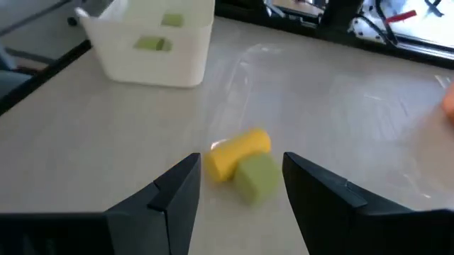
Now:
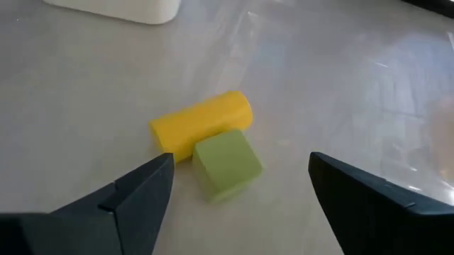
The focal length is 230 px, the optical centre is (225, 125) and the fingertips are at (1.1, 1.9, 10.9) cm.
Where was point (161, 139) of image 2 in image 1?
[216, 164]
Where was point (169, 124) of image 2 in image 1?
[221, 152]
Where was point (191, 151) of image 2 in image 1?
[233, 171]
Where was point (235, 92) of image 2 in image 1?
[257, 128]
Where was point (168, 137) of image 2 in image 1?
[220, 162]
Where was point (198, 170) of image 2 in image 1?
[240, 183]
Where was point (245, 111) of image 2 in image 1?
[266, 140]
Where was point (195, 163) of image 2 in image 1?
[237, 179]
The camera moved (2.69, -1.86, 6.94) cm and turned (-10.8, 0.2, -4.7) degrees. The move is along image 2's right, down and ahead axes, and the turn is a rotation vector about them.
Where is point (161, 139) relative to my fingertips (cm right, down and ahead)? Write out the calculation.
In image 1: (216, 164)
Lens distortion: small
Without the rotation = (216, 164) rotated by (10.8, -0.2, 4.7) degrees = (214, 119)
Shift in x = 214 - 161 = 53 px
Pixels from centre = 214 - 225 = -11 px
Depth = (focal length * move right - pixels from centre * move ahead) / shift = (230 * 2.69 - (-11) * 6.94) / 53 = (618.7 - (-76.34)) / 53 = 695.04 / 53 = 13.1 cm
Right of the camera = (x - centre x) * depth / focal length = (161 - 225) * 13.1 / 230 = -3.6 cm
Down from the camera = (y - centre y) * depth / focal length = (139 - 125) * 13.1 / 230 = 0.8 cm
From the fingertips = (right, down, depth) - fingertips = (-3.6, 0.8, 13.1) - (1.1, 1.9, 10.9) = (-4.7, -1.1, 2.2) cm
Between the fingers? no
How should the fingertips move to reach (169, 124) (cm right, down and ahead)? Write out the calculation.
In image 1: (221, 152)
Lens distortion: small
Without the rotation = (221, 152) rotated by (10.8, -0.2, 4.7) degrees = (220, 108)
Shift in x = 220 - 169 = 51 px
Pixels from centre = 220 - 225 = -5 px
Depth = (focal length * move right - pixels from centre * move ahead) / shift = (230 * 2.69 - (-5) * 6.94) / 51 = (618.7 - (-34.7)) / 51 = 653.4 / 51 = 12.8 cm
Right of the camera = (x - centre x) * depth / focal length = (169 - 225) * 12.8 / 230 = -3.1 cm
Down from the camera = (y - centre y) * depth / focal length = (124 - 125) * 12.8 / 230 = -0.1 cm
From the fingertips = (right, down, depth) - fingertips = (-3.1, -0.1, 12.8) - (1.1, 1.9, 10.9) = (-4.2, -2.0, 1.9) cm
Between the fingers? no
